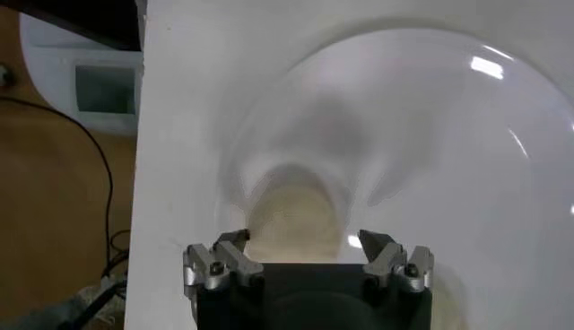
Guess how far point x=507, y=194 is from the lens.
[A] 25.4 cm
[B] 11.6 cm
[A] 25.4 cm

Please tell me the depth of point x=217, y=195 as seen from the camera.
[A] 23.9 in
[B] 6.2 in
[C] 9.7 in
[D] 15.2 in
[C] 9.7 in

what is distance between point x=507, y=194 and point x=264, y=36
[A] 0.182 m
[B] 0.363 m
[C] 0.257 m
[C] 0.257 m

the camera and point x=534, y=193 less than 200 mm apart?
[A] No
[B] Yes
[A] No

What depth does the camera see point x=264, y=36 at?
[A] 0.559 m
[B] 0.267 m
[B] 0.267 m

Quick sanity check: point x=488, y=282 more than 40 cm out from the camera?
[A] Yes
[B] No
[B] No

